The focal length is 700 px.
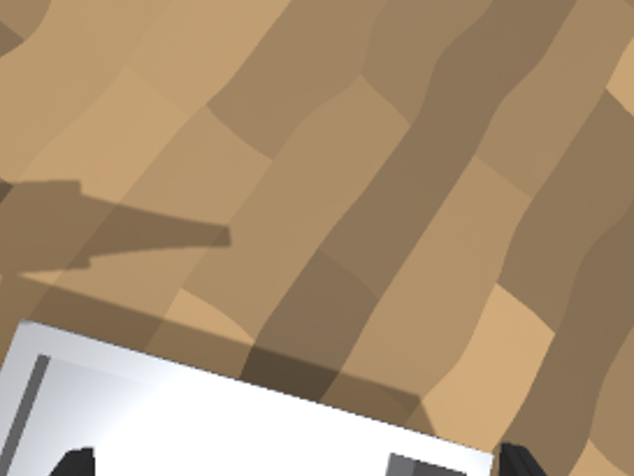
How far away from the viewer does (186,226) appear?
0.853 ft

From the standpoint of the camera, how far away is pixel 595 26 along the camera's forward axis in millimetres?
321

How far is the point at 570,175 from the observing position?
306 mm

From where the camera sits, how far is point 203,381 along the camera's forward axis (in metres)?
0.21

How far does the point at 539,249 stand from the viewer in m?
0.30

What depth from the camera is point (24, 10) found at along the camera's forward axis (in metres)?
0.26

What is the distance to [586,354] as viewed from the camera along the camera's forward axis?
11.67 inches

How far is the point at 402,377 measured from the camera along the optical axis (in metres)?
0.27

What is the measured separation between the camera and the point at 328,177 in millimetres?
277
